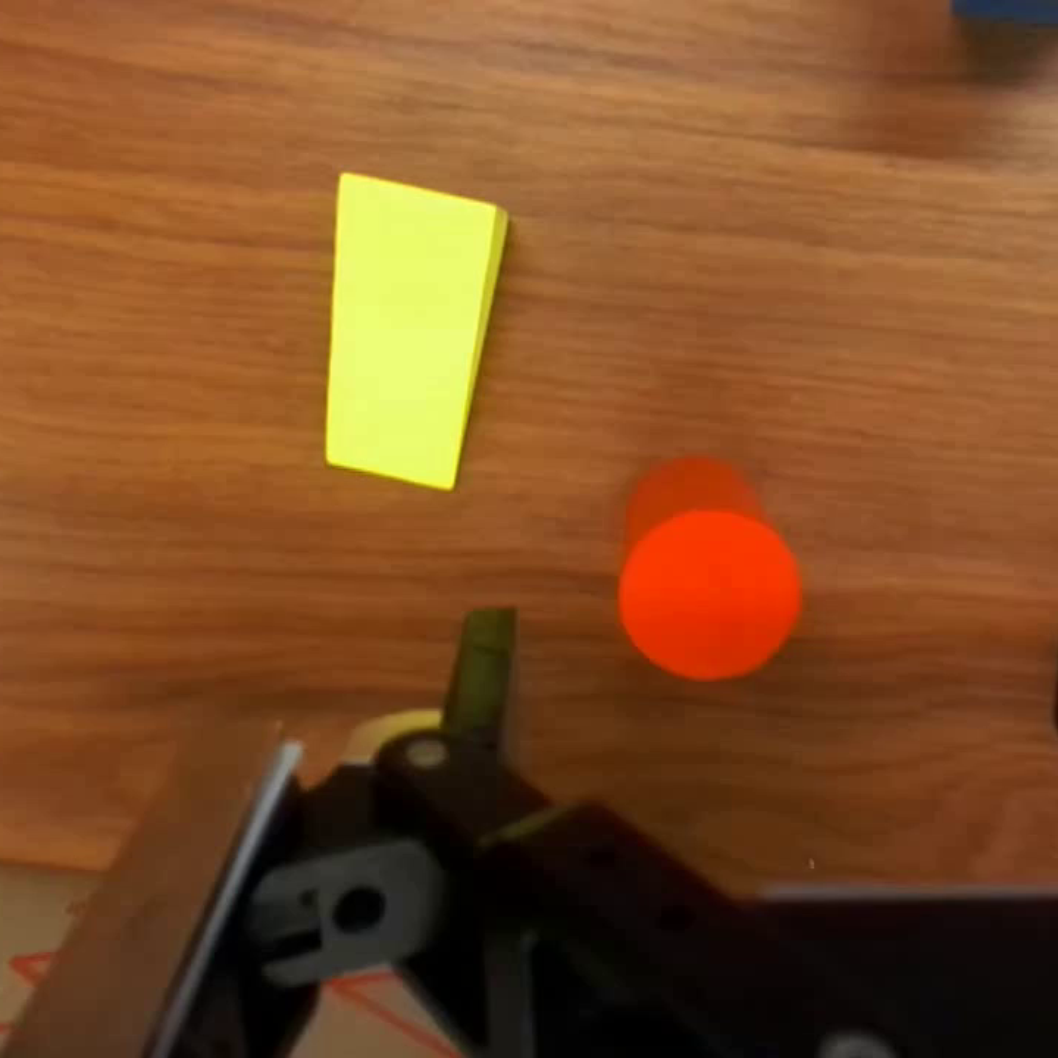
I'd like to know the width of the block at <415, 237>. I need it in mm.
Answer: ~31 mm
